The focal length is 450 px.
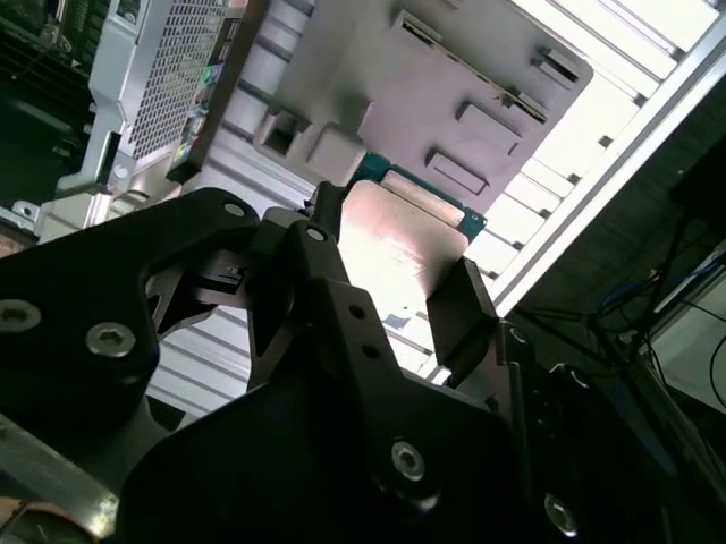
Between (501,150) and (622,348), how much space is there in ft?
3.309

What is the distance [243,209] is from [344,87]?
299 millimetres

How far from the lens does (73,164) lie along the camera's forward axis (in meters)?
0.359

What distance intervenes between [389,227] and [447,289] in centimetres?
3.0

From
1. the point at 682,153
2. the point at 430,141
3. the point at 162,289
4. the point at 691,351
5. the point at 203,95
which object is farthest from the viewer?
the point at 691,351

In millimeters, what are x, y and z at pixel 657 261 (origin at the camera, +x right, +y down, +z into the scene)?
(870, -21, 1310)

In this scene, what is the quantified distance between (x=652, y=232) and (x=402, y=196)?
4.582ft

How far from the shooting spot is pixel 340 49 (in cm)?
36.2

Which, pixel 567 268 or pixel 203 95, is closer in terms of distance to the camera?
pixel 203 95

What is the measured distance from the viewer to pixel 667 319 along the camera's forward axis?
125.6cm

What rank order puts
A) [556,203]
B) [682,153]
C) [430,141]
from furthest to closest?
1. [682,153]
2. [556,203]
3. [430,141]

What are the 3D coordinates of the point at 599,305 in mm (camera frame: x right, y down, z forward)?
(743, 116, 1396)

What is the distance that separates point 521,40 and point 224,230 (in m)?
0.339

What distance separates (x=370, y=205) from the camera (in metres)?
0.142

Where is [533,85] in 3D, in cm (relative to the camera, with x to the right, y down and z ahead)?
(14.0, -14.9, 36.3)

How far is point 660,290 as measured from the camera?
116.3 centimetres

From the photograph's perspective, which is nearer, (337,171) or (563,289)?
(337,171)

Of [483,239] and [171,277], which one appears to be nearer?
[171,277]

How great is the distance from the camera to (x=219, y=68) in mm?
359

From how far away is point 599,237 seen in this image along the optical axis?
4.231 ft

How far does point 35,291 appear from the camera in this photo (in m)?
0.065

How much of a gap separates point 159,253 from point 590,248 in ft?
4.639

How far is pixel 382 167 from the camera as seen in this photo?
0.138m
